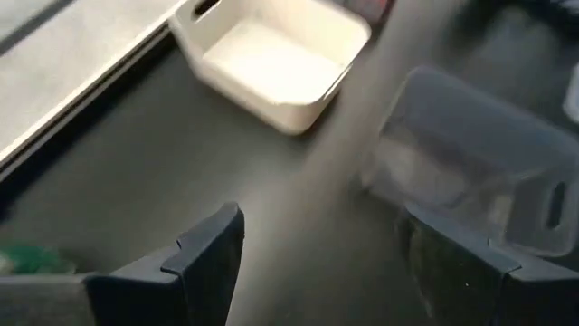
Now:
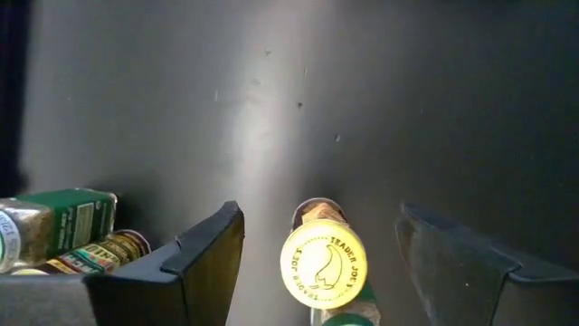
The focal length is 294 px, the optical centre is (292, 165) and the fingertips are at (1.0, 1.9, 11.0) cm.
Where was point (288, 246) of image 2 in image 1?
out of view
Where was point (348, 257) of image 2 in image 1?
out of view
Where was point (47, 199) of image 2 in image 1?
[13, 251]
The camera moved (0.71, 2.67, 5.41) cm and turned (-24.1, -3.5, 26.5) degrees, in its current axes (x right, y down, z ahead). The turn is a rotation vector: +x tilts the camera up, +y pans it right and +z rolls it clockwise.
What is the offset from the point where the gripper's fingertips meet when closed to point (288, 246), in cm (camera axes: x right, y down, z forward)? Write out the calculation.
In image 1: out of view, so can't triangulate
Depth by eye ≈ 15.8 cm
Right of the camera = (x - centre x) · depth / focal length = (288 - 292) · 15.8 / 294 = -0.2 cm
Down from the camera = (y - centre y) · depth / focal length = (246 - 165) · 15.8 / 294 = 4.4 cm
From the fingertips = (right, down, depth) - fingertips = (-0.2, 4.4, 15.8) - (1.0, 1.9, 11.0) = (-1.2, 2.5, 4.8) cm
Between the fingers? no
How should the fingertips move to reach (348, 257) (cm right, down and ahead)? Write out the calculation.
In image 1: out of view, so can't triangulate
Depth by eye ≈ 15.4 cm
Right of the camera = (x - centre x) · depth / focal length = (348 - 292) · 15.4 / 294 = 2.9 cm
Down from the camera = (y - centre y) · depth / focal length = (257 - 165) · 15.4 / 294 = 4.8 cm
From the fingertips = (right, down, depth) - fingertips = (2.9, 4.8, 15.4) - (1.0, 1.9, 11.0) = (1.9, 2.9, 4.4) cm
Between the fingers? no
